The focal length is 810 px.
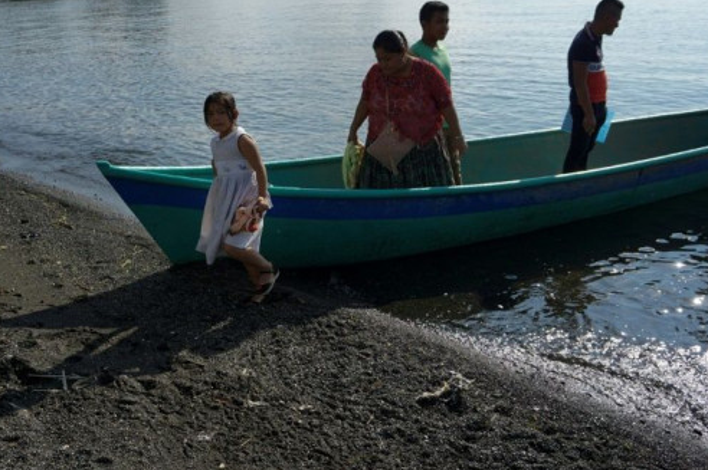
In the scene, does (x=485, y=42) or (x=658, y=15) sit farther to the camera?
(x=658, y=15)

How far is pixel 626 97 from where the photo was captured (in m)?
19.6

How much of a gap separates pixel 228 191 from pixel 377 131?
1.65 m

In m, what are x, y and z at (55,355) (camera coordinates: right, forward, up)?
(-1.98, 5.30, -0.80)

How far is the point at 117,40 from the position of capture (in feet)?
117

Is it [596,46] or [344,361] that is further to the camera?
[596,46]

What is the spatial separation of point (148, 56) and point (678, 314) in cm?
2544

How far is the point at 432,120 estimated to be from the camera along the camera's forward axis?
6.90 meters

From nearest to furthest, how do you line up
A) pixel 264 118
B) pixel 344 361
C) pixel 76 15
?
pixel 344 361, pixel 264 118, pixel 76 15

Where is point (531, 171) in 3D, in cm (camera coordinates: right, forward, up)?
(226, 1054, 81)

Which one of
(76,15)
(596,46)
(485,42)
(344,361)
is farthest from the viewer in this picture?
(76,15)

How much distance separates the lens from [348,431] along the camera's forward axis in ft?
15.3

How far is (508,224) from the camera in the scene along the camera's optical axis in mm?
8416

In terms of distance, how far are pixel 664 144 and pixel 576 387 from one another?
7449 mm

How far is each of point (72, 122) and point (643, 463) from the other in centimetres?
1497

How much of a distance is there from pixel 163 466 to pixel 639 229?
679 centimetres

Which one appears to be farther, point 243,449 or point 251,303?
point 251,303

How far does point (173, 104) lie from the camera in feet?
63.0

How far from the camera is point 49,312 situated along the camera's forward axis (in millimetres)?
6086

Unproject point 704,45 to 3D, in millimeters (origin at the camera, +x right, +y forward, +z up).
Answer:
(11418, 27256, 6207)

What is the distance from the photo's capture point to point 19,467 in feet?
12.9

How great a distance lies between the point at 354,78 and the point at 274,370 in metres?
18.4

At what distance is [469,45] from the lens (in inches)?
1210
